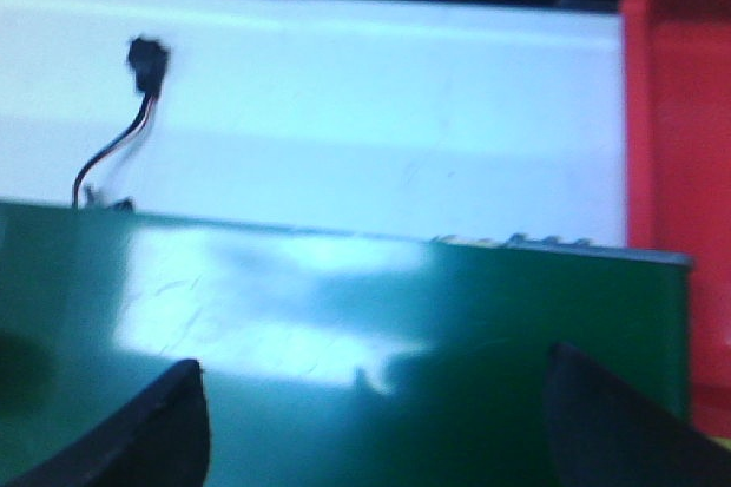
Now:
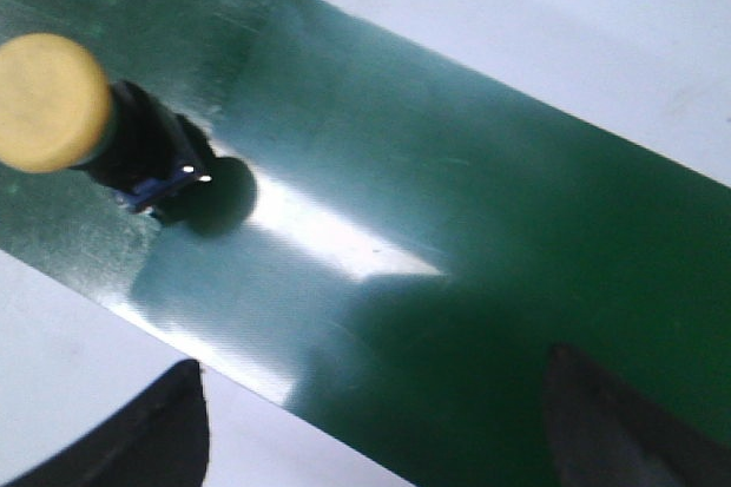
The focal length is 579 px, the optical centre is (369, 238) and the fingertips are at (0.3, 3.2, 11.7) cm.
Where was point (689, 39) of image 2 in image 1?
[399, 123]
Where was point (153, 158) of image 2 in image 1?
out of view
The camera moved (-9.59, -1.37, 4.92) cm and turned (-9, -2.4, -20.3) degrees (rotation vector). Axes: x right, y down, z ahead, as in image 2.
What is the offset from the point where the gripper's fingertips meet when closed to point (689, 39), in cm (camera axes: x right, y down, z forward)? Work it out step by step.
Same point in image 1: (399, 123)
Lens distortion: small
Corrected for the turn = (399, 123) rotated by (9, 2.4, 20.3) degrees = (481, 49)
Parallax in x = 481 - 689 = -208 px
Pixels from centre = 481 - 369 = 112 px
Depth = (focal length * move right - pixels from centre * move ahead) / parallax = (579 * (-9.59) - 112 * 4.92) / (-208) = (-5552.61 - 551.04) / (-208) = -6103.65 / (-208) = 29.3 cm
Right of the camera ~ 16.0 cm
Down from the camera ~ -9.9 cm
Offset = (right, down, depth) - fingertips = (16.0, -9.9, 29.3) - (0.3, 3.2, 11.7) = (15.7, -13.1, 17.6) cm
Is that point where the fingertips would close? no
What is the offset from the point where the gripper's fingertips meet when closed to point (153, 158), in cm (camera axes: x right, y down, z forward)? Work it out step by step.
Same point in image 1: out of view, so can't triangulate
Depth by eye ~ 18.1 cm
Right of the camera = (x - centre x) * depth / focal length = (153 - 369) * 18.1 / 579 = -6.8 cm
Down from the camera = (y - centre y) * depth / focal length = (158 - 238) * 18.1 / 579 = -2.5 cm
Offset = (right, down, depth) - fingertips = (-6.8, -2.5, 18.1) - (0.3, 3.2, 11.7) = (-7.1, -5.7, 6.4) cm
Is that point where the fingertips would close? no
